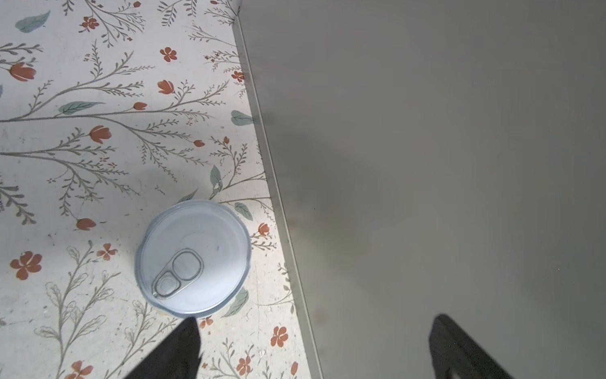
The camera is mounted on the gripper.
**Question:** What's the range from the camera to the silver-lidded can near (193, 258), in mm? Answer in JSON.
**Answer:** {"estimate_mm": 196}

**Question:** Is it the spot at (93, 173) or the spot at (453, 302) that's closer to the camera? Answer in JSON.
**Answer:** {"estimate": "spot at (453, 302)"}

**Question:** How far from the camera would you say the spot at (209, 88) is, in mm? Answer in JSON.
**Answer:** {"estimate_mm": 305}

**Question:** How far is the spot at (17, 14) away from the spot at (209, 88), in mm? Answer in JSON.
**Answer:** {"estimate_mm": 164}

**Question:** How far away does the spot at (17, 14) sit from the point where this was shot, in mm? Answer in JSON.
**Answer:** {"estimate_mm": 246}

